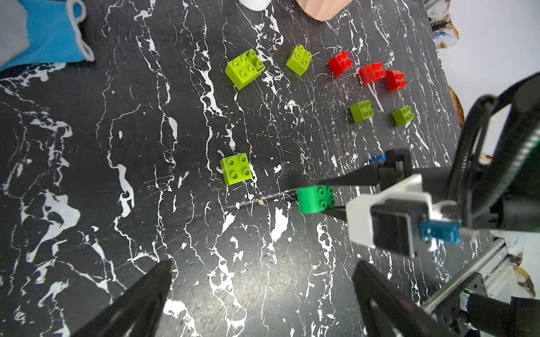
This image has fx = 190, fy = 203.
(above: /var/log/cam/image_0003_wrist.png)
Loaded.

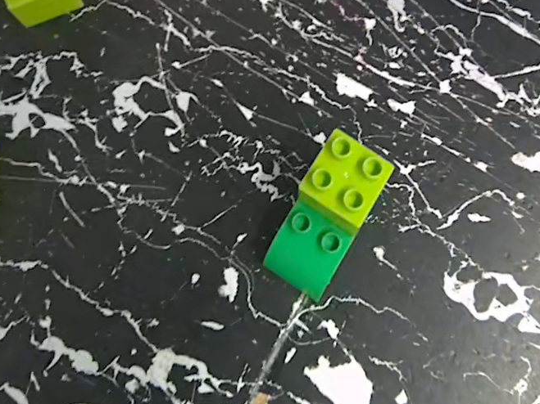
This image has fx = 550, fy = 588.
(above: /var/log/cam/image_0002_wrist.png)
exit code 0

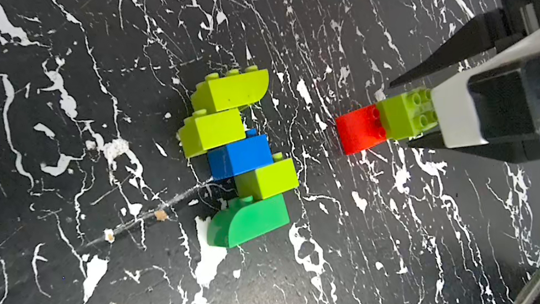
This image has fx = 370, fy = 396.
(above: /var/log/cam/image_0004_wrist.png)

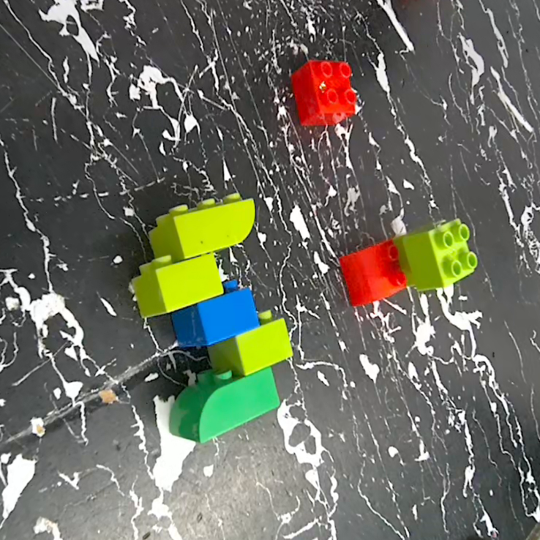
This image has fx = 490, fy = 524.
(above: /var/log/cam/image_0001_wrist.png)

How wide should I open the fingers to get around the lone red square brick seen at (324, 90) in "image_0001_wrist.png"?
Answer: 3.6 centimetres
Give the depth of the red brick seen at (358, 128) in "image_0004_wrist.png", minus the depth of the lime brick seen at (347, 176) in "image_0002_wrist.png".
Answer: 6.2 centimetres
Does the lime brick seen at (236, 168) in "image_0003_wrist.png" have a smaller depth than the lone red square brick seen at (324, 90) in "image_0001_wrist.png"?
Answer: yes
